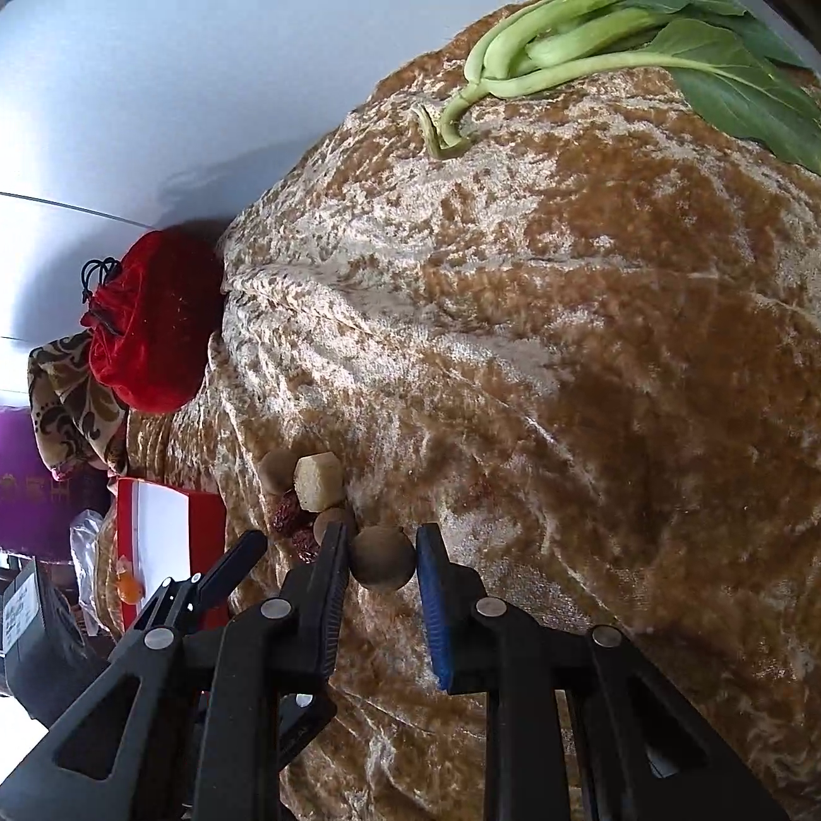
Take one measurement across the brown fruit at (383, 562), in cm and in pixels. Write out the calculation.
Physical span ≈ 2.1 cm
Endpoints: (383, 525), (383, 592)
Span in pixels = 592 - 525 = 67 px
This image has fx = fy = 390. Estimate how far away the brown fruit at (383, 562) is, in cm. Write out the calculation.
Depth = focal length · physical span / span in pixels = 390 · 2.1 / 67 = 12.2 cm
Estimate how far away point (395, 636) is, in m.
0.163
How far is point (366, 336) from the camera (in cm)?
18.0
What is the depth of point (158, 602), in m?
0.188
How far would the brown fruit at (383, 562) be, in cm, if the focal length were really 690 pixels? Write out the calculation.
Depth = focal length · physical span / span in pixels = 690 · 2.1 / 67 = 21.6 cm
